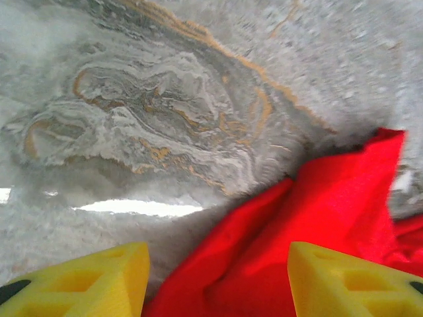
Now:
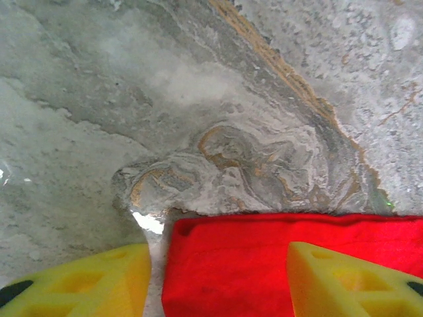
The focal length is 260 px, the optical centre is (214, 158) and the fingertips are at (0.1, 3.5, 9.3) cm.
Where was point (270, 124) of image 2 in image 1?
[141, 57]
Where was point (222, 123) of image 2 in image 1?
[88, 65]
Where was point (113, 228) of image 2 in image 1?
[23, 183]
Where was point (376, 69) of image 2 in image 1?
out of view
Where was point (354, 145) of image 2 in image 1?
[247, 64]
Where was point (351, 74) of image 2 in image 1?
out of view
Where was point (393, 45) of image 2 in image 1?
out of view
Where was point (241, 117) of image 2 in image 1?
[106, 55]
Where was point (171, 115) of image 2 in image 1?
[31, 65]
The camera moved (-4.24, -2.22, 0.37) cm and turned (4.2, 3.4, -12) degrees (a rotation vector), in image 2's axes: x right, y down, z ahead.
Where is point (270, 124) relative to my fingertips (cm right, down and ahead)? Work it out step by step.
In image 1: (141, 57)
Lens distortion: small
Corrected for the turn = (141, 57) rotated by (-4.2, -3.4, 12) degrees = (147, 63)
Disparity in x = 147 - 270 = -123 px
Pixels from centre = 147 - 214 = -67 px
Depth = (focal length * move right - pixels from centre * move ahead) / disparity = (260 * (-4.24) - (-67) * 0.37) / (-123) = (-1102.4 - (-24.79)) / (-123) = -1077.61 / (-123) = 8.8 cm
Right of the camera = (x - centre x) * depth / focal length = (270 - 214) * 8.8 / 260 = 1.9 cm
Down from the camera = (y - centre y) * depth / focal length = (124 - 158) * 8.8 / 260 = -1.2 cm
From the fingertips = (right, down, depth) - fingertips = (1.9, -1.2, 8.8) - (0.1, 3.5, 9.3) = (1.8, -4.7, -0.5) cm
Would the fingertips close on that exact spot? no
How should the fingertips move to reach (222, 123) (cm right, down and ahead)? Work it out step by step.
In image 1: (88, 65)
Lens distortion: small
Corrected for the turn = (88, 65) rotated by (-4.2, -3.4, 12) degrees = (93, 58)
Disparity in x = 93 - 222 = -129 px
Pixels from centre = 93 - 214 = -121 px
Depth = (focal length * move right - pixels from centre * move ahead) / disparity = (260 * (-4.24) - (-121) * 0.37) / (-129) = (-1102.4 - (-44.77)) / (-129) = -1057.63 / (-129) = 8.2 cm
Right of the camera = (x - centre x) * depth / focal length = (222 - 214) * 8.2 / 260 = 0.3 cm
Down from the camera = (y - centre y) * depth / focal length = (123 - 158) * 8.2 / 260 = -1.1 cm
From the fingertips = (right, down, depth) - fingertips = (0.3, -1.1, 8.2) - (0.1, 3.5, 9.3) = (0.2, -4.6, -1.1) cm
Would the fingertips close on that exact spot? no
